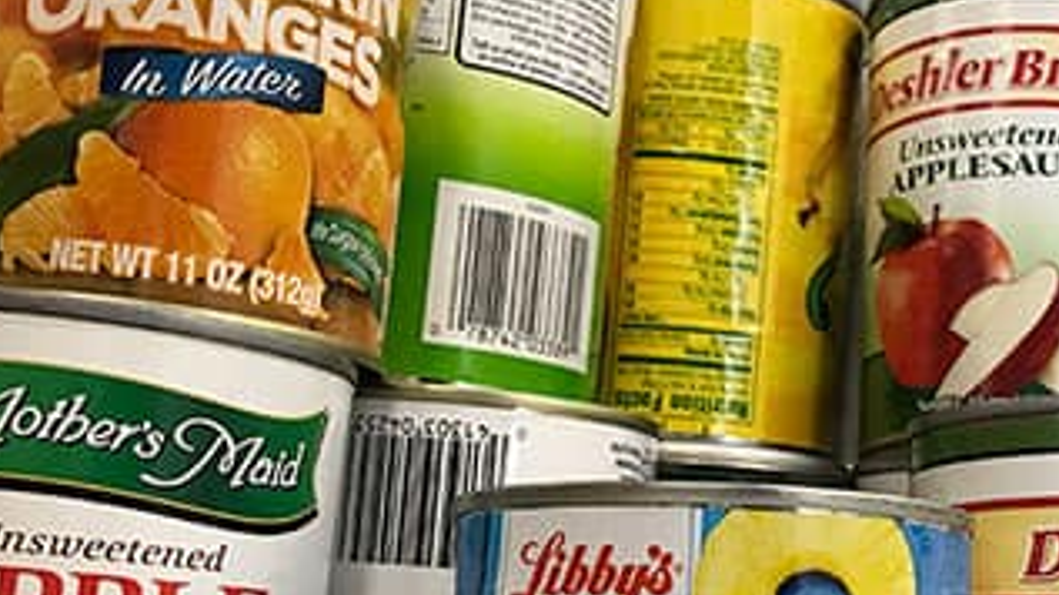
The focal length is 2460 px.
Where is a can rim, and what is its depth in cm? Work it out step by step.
Pixel: (709, 496)
Endpoints: (462, 496), (963, 516)
Span in pixels = √((963 - 462)² + (516 - 496)²) = 501 px
Physical span ≈ 8.3 cm
Distance from the camera = focal length × physical span / span in pixels = 2460 × 8.3 / 501 = 40.8 cm
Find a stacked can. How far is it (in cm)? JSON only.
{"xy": [736, 215], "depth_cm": 55.4}
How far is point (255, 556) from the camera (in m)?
0.430
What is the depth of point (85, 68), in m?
0.435
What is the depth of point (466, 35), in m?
0.503
